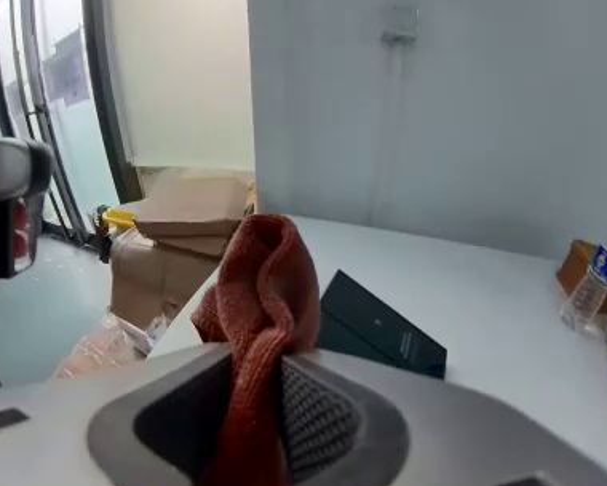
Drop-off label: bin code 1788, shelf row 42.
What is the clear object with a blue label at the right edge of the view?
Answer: It is a plastic bottle.
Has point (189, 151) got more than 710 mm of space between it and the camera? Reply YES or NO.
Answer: YES
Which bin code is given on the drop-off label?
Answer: The bin code is 1788.
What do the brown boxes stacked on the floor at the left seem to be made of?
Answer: They seem to be made of cardboard.
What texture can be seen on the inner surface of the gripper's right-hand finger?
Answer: A bumpy, grid-like texture
